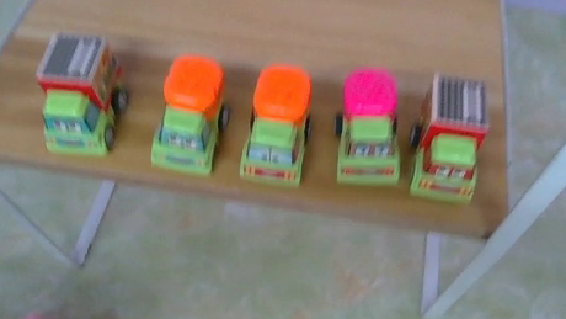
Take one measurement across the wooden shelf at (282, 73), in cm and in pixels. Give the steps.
Actual size: about 28.9 cm
Opposite edges: (12, 33), (505, 107)
Size in the image = sqrt((505 - 12)^2 + (107 - 33)^2) = 499 px
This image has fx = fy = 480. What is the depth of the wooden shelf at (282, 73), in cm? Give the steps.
Distance = focal length * actual size / size in the image = 480 * 28.9 / 499 = 27.8 cm
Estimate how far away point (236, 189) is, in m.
0.236
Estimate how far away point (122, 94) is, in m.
0.251
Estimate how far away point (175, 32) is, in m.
0.285
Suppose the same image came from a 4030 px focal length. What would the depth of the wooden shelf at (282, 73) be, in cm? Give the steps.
Distance = focal length * actual size / size in the image = 4030 * 28.9 / 499 = 233.4 cm
